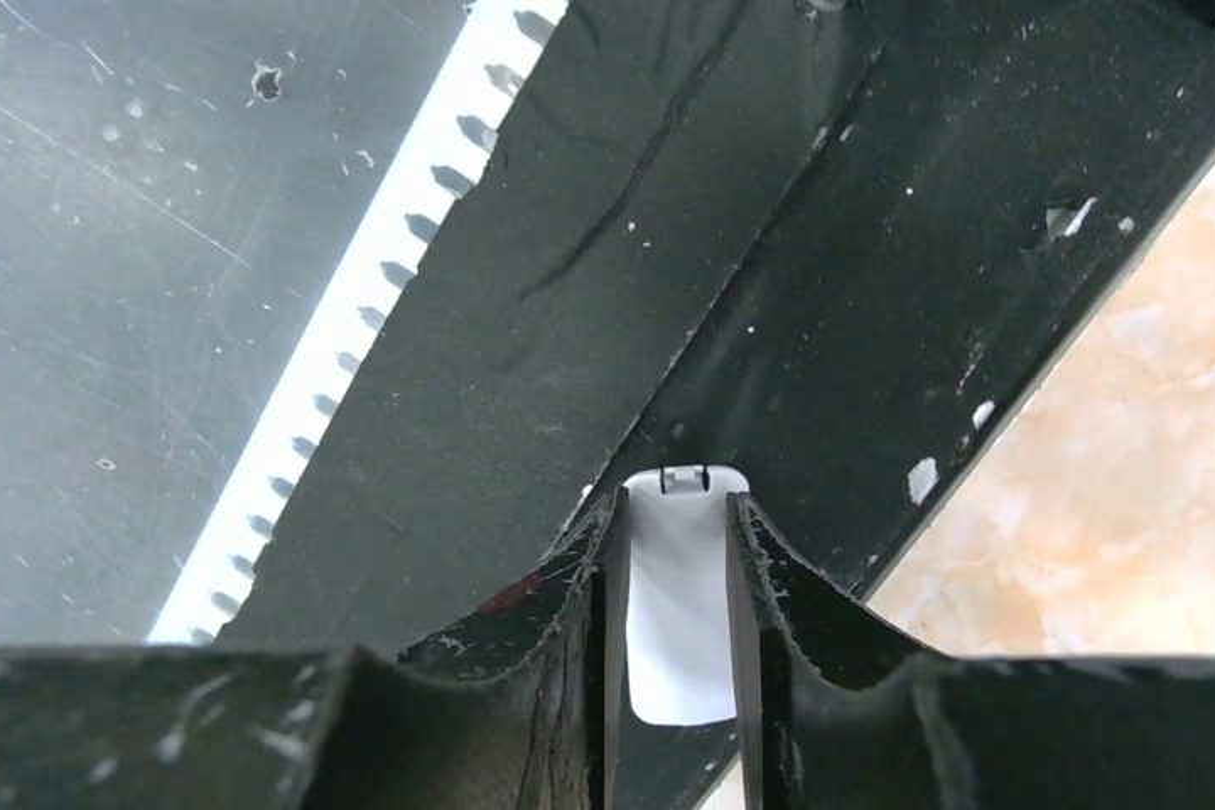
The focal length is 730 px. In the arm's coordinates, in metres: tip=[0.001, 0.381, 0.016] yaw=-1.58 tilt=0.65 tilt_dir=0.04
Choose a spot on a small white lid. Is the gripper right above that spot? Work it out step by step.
Small white lid: at (677, 625)
Spot straight below the gripper: (677, 510)
Error right in the image ≈ 0.000 m
Error up in the image ≈ -0.025 m
Image right, in the arm's axes = (cos(yaw), sin(yaw)) = (cos(-1.58), sin(-1.58)) = (-0.009, -1.000)
Image up, in the arm's axes = (-sin(yaw), cos(yaw)) = (1.000, -0.009)
Move = error right * image right + error up * image up = 0.000 * (-0.009, -1.000) + (-0.025) * (1.000, -0.009) = (-0.025, 0.000) m
Goal = tip + move = (0.001, 0.381) + (-0.025, 0.000) = (-0.024, 0.381) m
Length of the move = sqrt((-0.025)^2 + 0.000^2) = 0.025 m
Lined up (within 0.02 m)? 0.025 >= 0.02, so no
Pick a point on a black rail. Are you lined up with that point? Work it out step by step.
Black rail: at (859, 253)
Spot straight below the gripper: (677, 510)
Error right in the image ≈ 0.036 m
Error up in the image ≈ 0.051 m
Image right, in the arm's axes = (cos(yaw), sin(yaw)) = (cos(-1.58), sin(-1.58)) = (-0.009, -1.000)
Image up, in the arm's axes = (-sin(yaw), cos(yaw)) = (1.000, -0.009)
Move = error right * image right + error up * image up = 0.036 * (-0.009, -1.000) + 0.051 * (1.000, -0.009) = (0.051, -0.036) m
Goal = tip + move = (0.001, 0.381) + (0.051, -0.036) = (0.052, 0.345) m
Length of the move = sqrt(0.051^2 + (-0.036)^2) = 0.062 m
Lined up (within 0.02 m)? 0.062 >= 0.02, so no
